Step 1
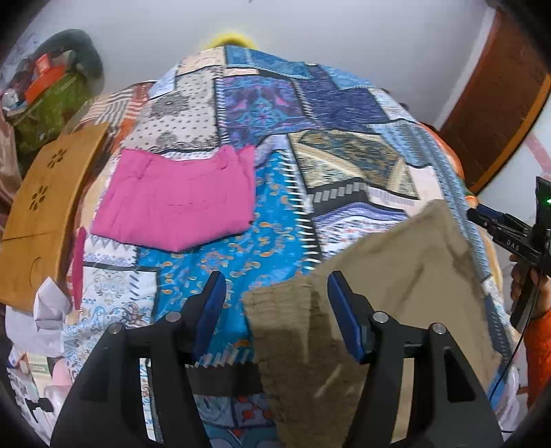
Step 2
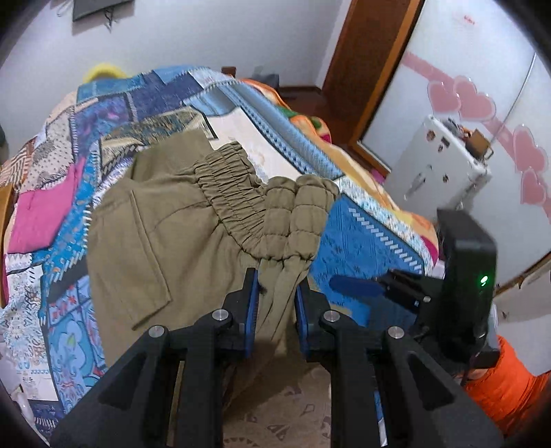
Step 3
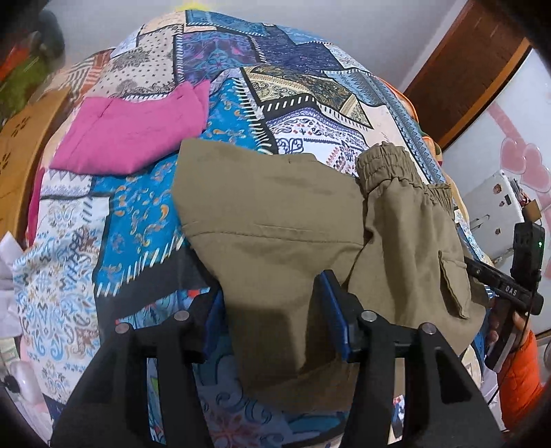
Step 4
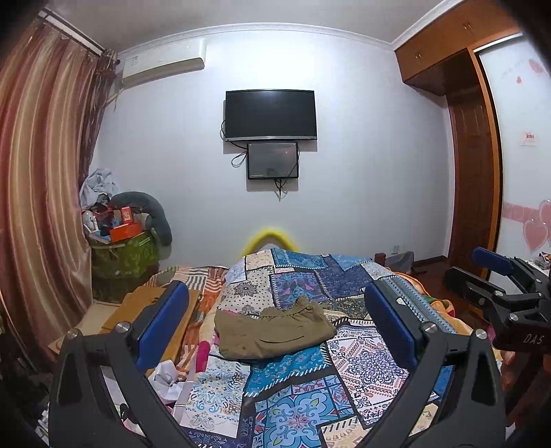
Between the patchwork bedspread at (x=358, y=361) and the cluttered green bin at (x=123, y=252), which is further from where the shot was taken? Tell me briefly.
The cluttered green bin, by depth.
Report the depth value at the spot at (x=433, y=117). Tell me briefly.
Somewhere near 173.4 centimetres.
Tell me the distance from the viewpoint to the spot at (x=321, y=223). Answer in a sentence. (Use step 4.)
I'd estimate 181.2 centimetres.
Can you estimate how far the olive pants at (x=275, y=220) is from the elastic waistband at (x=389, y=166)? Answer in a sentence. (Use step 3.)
I'd say 11.6 centimetres.
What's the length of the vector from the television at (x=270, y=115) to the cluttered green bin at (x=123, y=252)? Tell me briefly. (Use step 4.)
152.7 centimetres or so.
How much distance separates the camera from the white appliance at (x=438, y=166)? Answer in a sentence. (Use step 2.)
The white appliance at (x=438, y=166) sits about 69.0 centimetres away.
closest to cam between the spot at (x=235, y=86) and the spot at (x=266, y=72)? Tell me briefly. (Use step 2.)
Looks like the spot at (x=235, y=86).
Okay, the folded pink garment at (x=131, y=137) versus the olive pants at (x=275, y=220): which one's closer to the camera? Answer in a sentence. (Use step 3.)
It's the olive pants.
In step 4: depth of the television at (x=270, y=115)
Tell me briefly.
Close to 153.5 centimetres.
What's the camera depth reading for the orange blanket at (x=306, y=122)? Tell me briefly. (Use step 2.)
47.0 centimetres from the camera.
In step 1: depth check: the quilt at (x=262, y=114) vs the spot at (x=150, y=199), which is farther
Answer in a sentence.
My answer is the quilt at (x=262, y=114).
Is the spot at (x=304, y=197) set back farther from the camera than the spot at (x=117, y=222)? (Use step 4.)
Yes.
